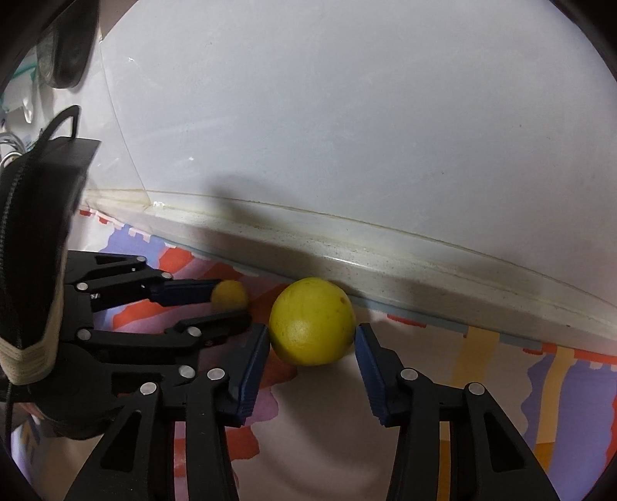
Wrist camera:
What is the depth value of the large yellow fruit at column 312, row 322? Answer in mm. 106 mm
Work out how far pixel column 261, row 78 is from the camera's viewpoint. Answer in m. 0.086 m
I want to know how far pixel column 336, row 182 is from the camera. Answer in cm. 11.7 cm
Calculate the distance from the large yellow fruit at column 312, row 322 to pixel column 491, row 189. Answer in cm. 10.3 cm
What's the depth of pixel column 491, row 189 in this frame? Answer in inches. 3.2 in
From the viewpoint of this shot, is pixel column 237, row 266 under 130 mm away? no
